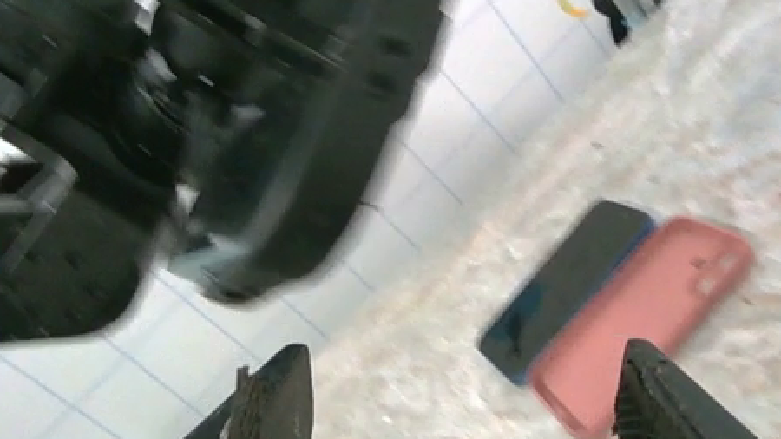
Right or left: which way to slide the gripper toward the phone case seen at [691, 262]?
right

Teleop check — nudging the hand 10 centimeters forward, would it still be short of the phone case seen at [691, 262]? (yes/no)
yes

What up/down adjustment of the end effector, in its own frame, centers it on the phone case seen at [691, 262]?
down: 18.4 centimeters

